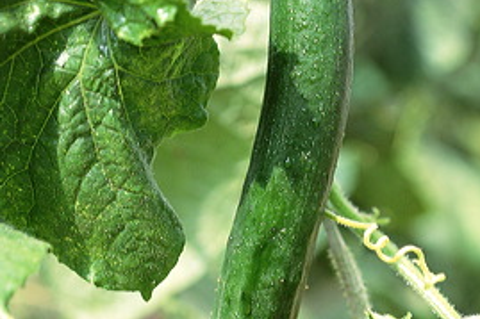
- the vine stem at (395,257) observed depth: 57.9cm
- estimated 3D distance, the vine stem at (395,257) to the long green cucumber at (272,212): 5.0cm
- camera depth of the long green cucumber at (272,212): 55.5cm
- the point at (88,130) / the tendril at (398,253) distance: 11.4cm
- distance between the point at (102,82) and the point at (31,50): 2.5cm
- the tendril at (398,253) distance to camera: 57.7cm
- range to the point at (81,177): 54.6cm
